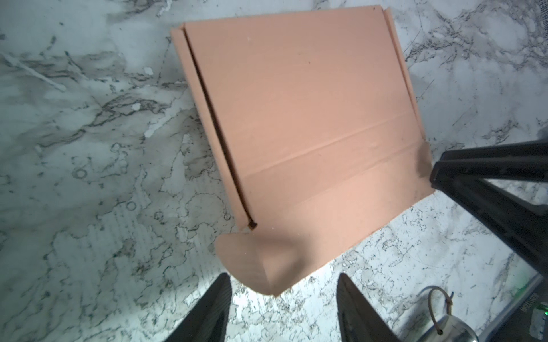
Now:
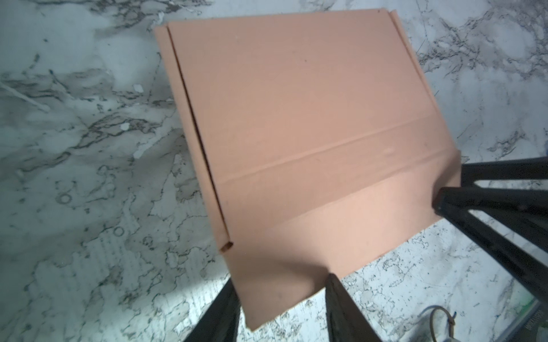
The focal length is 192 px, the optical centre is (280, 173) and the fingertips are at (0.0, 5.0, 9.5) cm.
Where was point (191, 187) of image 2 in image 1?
[199, 166]
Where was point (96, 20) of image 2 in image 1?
[108, 5]
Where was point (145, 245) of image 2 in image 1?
[156, 219]
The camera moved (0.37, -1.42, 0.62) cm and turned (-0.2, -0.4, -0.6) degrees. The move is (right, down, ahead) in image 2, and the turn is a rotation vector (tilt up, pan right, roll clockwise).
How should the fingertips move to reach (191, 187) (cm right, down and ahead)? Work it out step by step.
Match in image 1: (199, 166)
Lens distortion: small
Corrected for the turn = (199, 166) rotated by (0.2, 0.4, 0.6) degrees = (201, 165)
Parallax in y = 165 - 187 = -22 px
Pixels from centre = 165 - 173 = -8 px
Depth = (focal length * move down - pixels from centre * move ahead) / parallax = (192 * (-1.42) - (-8) * 0.62) / (-22) = (-272.64 - (-4.96)) / (-22) = -267.68 / (-22) = 12.2 cm
Right of the camera = (x - centre x) * depth / focal length = (191 - 280) * 12.2 / 192 = -5.7 cm
Down from the camera = (y - centre y) * depth / focal length = (187 - 173) * 12.2 / 192 = 0.9 cm
Offset = (right, down, depth) - fingertips = (-5.7, 0.9, 12.2) - (0.0, 5.0, 9.5) = (-5.7, -4.1, 2.7) cm
Would closing now pinch that exact spot? no
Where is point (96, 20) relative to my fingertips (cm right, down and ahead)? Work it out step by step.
Match in image 1: (108, 5)
Lens distortion: small, but non-square pixels can throw off triangulation
Estimated depth: about 11.1 cm
Right of the camera: about -10.7 cm
Down from the camera: about -8.4 cm
Offset = (right, down, depth) - fingertips = (-10.7, -8.4, 11.1) - (0.0, 5.0, 9.5) = (-10.7, -13.4, 1.6) cm
Would closing now pinch that exact spot? no
